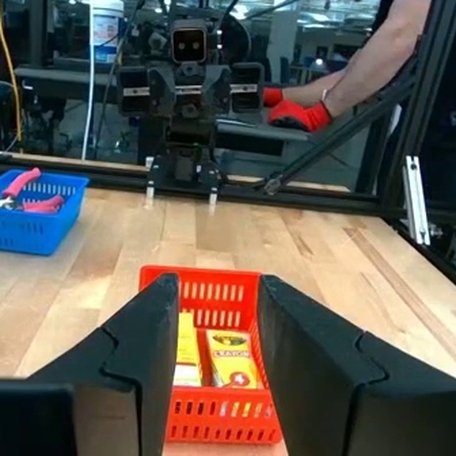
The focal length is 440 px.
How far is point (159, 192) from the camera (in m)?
0.78
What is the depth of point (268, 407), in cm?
27.2
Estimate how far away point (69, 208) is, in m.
0.56
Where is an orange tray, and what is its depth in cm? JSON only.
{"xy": [215, 414], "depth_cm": 27.2}
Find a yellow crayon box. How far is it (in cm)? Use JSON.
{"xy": [235, 373], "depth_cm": 33.2}
